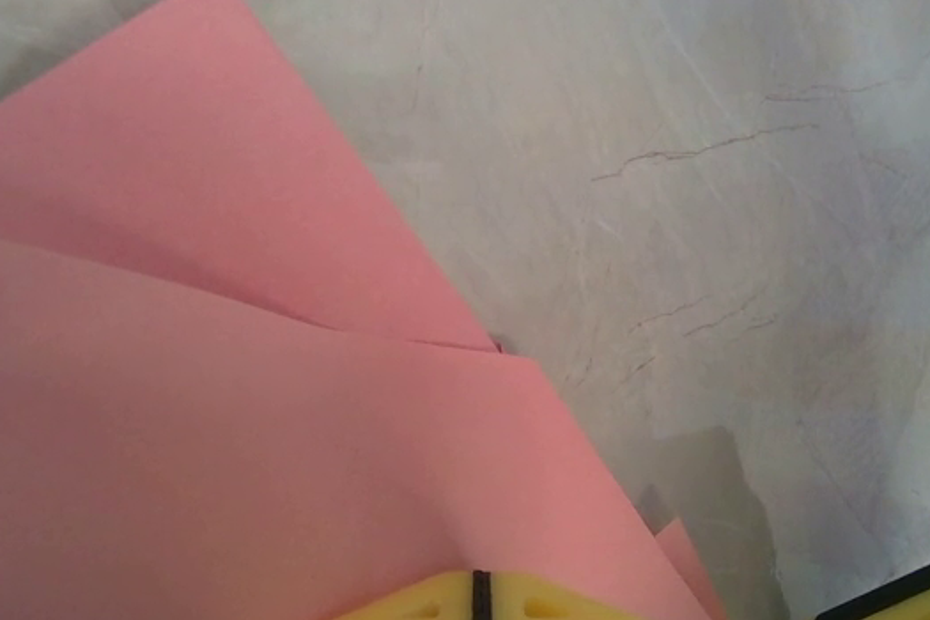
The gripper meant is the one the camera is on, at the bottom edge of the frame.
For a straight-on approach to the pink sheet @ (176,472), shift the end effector 0.032 m left and 0.028 m up.
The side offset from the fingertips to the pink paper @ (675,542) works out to 0.034 m right.
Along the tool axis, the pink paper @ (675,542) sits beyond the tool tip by 0.026 m.
